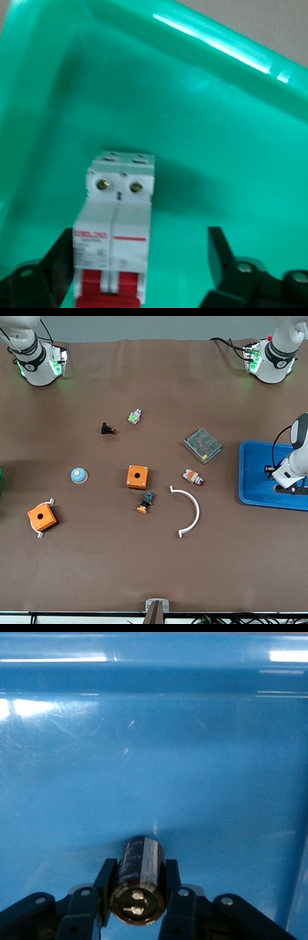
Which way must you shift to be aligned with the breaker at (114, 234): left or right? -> Left.
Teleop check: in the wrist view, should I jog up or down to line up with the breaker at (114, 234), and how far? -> 0.018 meters up.
